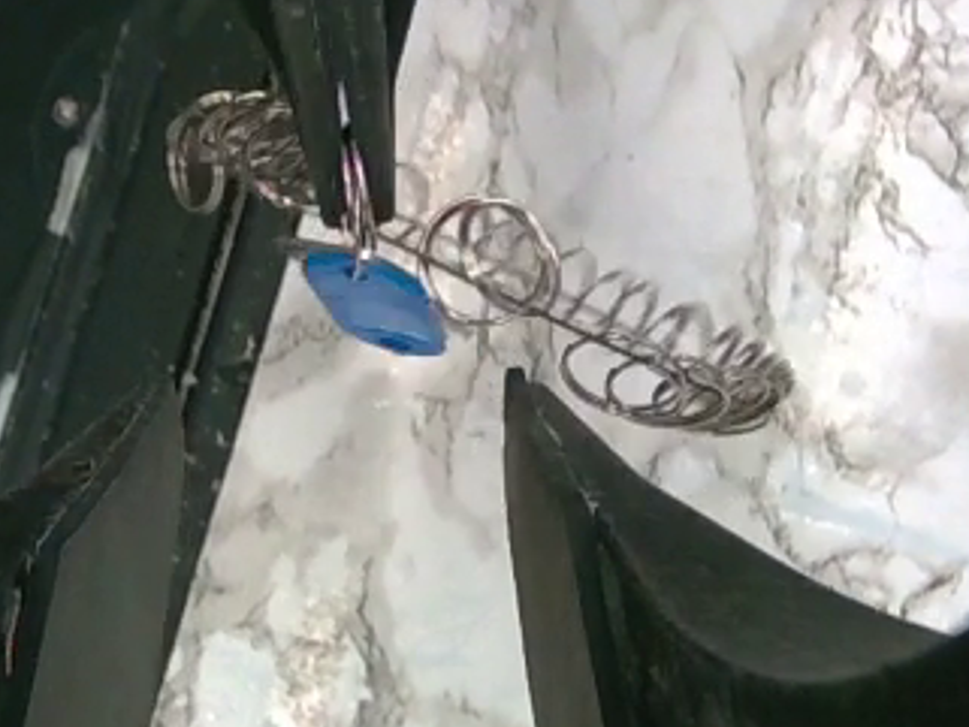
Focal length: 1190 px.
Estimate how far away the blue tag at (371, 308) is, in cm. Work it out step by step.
Actual size ≈ 1.5 cm
Edges: (357, 337), (392, 267)
Size in pixels = sqrt((392 - 357)^2 + (337 - 267)^2) = 78 px
Depth = focal length * actual size / size in pixels = 1190 * 1.5 / 78 = 22.9 cm
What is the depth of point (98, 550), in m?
0.105
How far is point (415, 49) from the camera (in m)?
0.454
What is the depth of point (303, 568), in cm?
42.2
